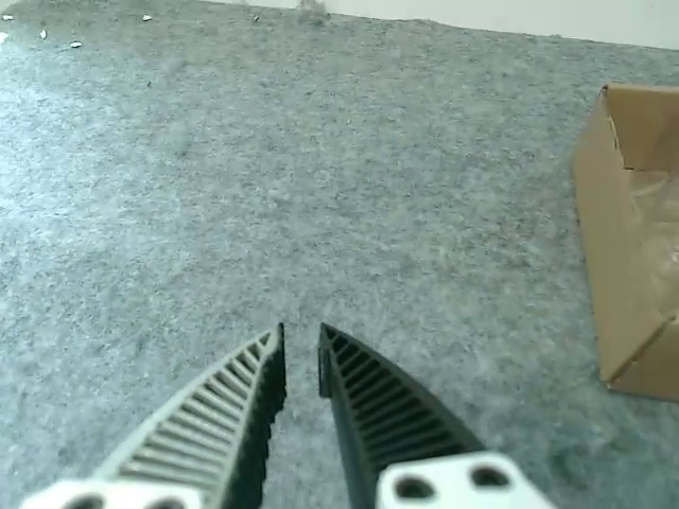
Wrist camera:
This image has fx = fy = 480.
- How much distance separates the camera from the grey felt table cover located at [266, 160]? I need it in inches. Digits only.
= 11.1
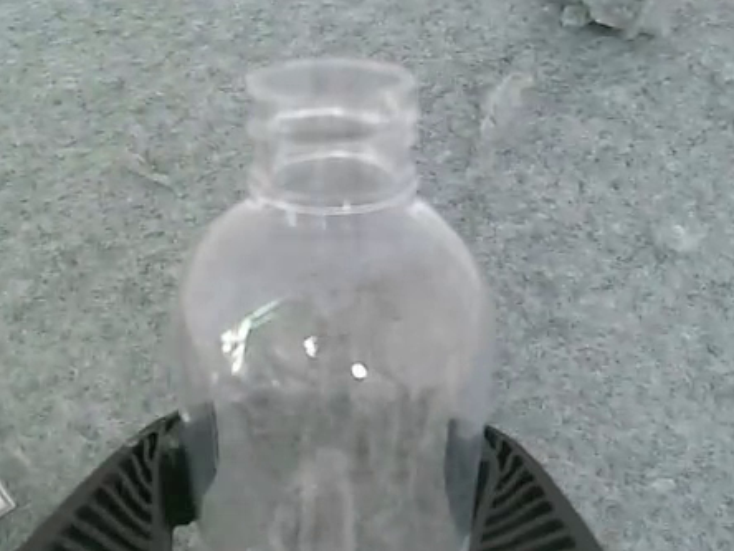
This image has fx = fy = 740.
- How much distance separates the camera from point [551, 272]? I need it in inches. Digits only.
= 12.8
